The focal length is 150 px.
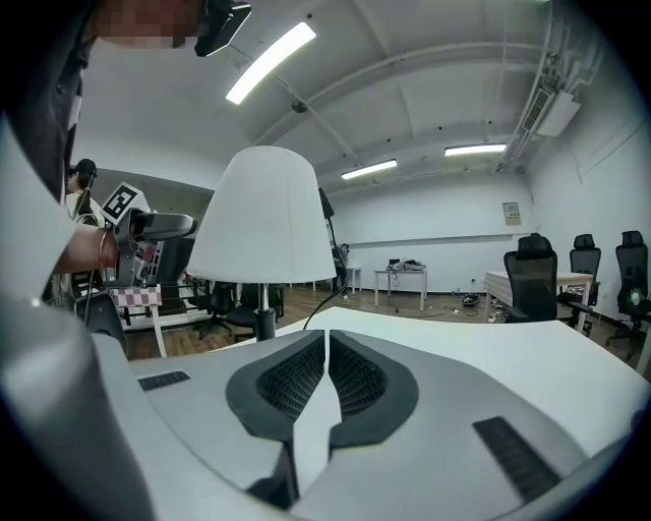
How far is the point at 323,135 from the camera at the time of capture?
274.2 centimetres

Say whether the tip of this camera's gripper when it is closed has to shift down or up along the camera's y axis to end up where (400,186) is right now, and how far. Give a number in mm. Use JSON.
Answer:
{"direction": "up", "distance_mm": 2062}

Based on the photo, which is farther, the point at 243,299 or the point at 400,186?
the point at 400,186

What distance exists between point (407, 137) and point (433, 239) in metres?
2.463

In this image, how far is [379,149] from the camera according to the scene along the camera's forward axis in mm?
2961

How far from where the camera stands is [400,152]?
2800 mm

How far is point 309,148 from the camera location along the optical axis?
314.1 centimetres

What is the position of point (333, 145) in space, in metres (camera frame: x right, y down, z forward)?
(0.152, -2.602, 3.024)

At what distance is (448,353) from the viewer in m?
0.347

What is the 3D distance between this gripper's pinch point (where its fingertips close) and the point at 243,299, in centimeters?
203.7

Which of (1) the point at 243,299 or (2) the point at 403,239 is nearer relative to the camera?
(1) the point at 243,299

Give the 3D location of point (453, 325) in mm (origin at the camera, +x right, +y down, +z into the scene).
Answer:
(516, 267, 493)

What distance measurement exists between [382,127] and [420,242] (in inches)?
110.77

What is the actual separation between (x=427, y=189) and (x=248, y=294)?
4.520m

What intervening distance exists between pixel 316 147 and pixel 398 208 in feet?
8.537

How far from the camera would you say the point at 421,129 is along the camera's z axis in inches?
87.42

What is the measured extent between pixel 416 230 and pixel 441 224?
0.660 metres

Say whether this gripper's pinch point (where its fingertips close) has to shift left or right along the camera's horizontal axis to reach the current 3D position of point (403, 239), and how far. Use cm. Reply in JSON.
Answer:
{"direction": "right", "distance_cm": 205.7}

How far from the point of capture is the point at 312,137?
280.8 centimetres

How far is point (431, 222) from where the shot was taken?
3379 millimetres

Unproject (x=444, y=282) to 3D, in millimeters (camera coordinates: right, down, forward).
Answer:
(2945, 574, 3291)

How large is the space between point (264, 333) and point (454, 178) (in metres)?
4.781

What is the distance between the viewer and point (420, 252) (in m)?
3.609
